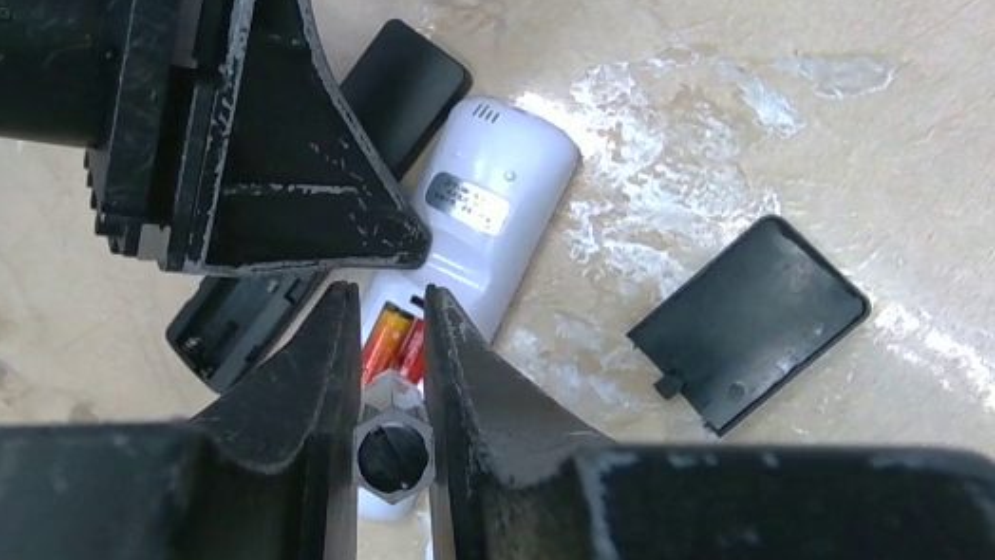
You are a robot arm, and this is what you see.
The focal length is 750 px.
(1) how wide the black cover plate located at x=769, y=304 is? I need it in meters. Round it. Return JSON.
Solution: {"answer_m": 0.04}
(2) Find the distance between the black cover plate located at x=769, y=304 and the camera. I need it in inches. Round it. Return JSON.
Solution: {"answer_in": 8}
